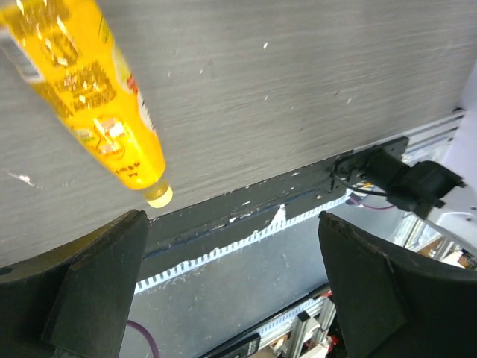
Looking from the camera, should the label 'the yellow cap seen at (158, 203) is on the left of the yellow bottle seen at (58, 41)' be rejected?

yes

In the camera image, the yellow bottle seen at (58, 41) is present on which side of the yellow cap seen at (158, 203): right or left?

left

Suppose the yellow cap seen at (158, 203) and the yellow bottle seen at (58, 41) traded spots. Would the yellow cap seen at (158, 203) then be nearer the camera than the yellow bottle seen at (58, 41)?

yes

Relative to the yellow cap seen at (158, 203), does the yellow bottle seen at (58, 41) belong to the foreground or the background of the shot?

the foreground

